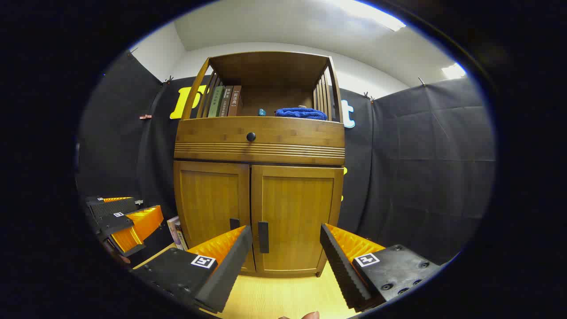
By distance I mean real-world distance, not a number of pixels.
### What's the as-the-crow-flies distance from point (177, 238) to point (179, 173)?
Taking depth into account, point (177, 238) and point (179, 173) are 43.4 cm apart.

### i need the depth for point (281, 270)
Point (281, 270) lies at roughly 38.9 cm from the camera.

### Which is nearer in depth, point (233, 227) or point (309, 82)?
Of point (233, 227) and point (309, 82), the shallower in depth is point (233, 227).

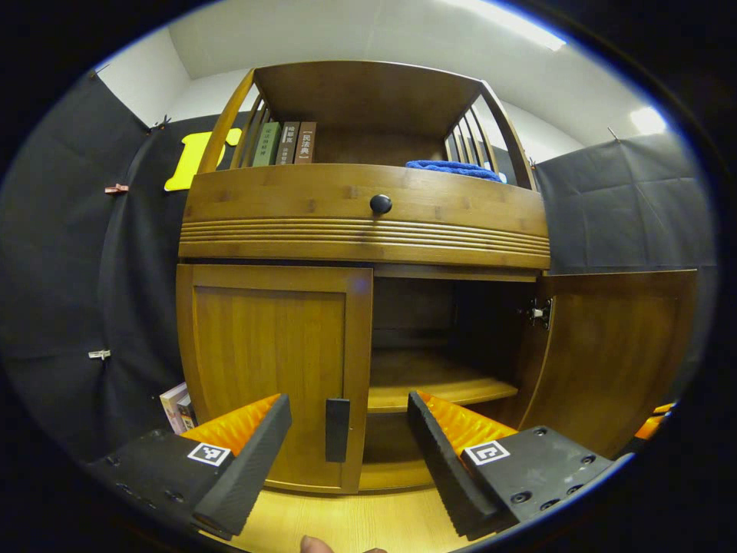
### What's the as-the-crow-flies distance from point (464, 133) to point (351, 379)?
Taking depth into account, point (464, 133) and point (351, 379) are 76.8 cm apart.

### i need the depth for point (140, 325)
Point (140, 325) lies at roughly 59.3 cm from the camera.

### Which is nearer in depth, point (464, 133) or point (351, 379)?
Of point (464, 133) and point (351, 379), the shallower in depth is point (351, 379).

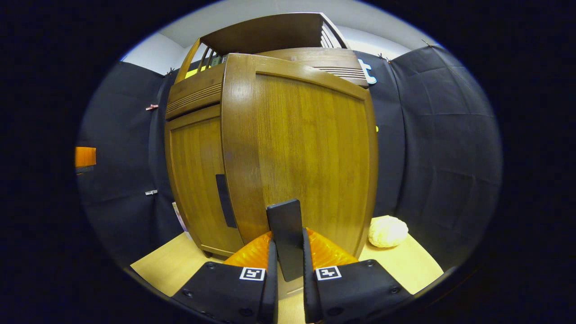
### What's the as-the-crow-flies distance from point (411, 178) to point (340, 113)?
Taking depth into account, point (411, 178) and point (340, 113) are 101.7 cm apart.

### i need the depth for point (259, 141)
Point (259, 141) lies at roughly 13.1 cm from the camera.

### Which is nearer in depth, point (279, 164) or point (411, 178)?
Of point (279, 164) and point (411, 178), the shallower in depth is point (279, 164).

